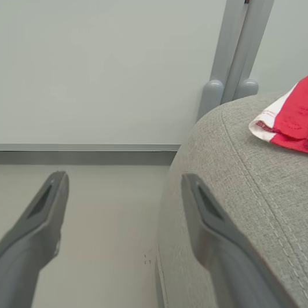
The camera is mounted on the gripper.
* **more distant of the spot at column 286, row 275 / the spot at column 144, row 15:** the spot at column 144, row 15
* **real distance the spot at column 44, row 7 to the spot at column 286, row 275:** 524 millimeters
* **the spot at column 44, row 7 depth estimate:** 482 millimeters
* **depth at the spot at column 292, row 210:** 196 millimeters
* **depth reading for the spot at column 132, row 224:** 589 millimeters
